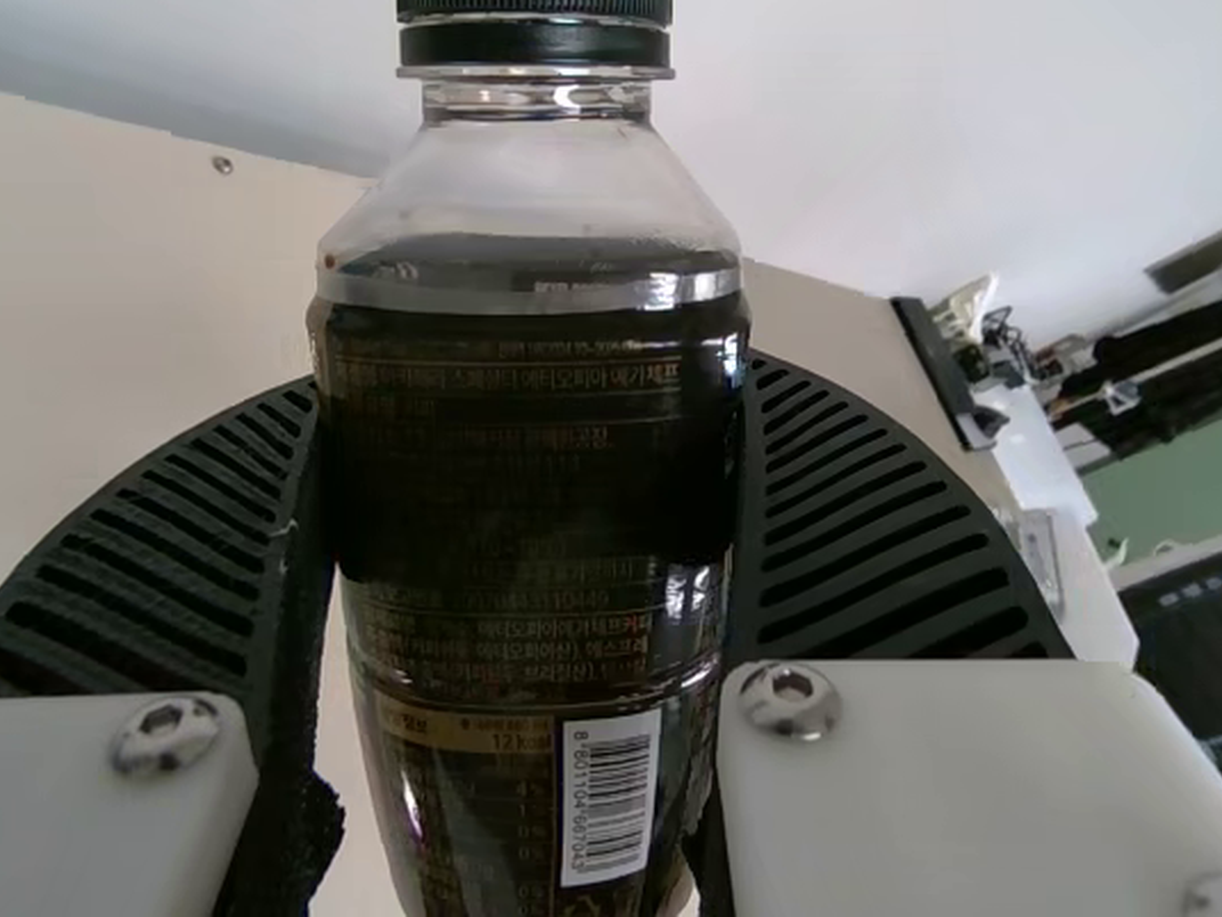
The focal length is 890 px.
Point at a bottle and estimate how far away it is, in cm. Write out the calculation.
Pixel: (530, 509)
Edges: (320, 418), (742, 418)
Size in pixels = 742 - 320 = 422 px
Actual size ≈ 5.3 cm
Depth = focal length * actual size / size in pixels = 890 * 5.3 / 422 = 11.2 cm
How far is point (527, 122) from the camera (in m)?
0.110
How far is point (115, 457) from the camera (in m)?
0.510
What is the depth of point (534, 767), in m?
0.111
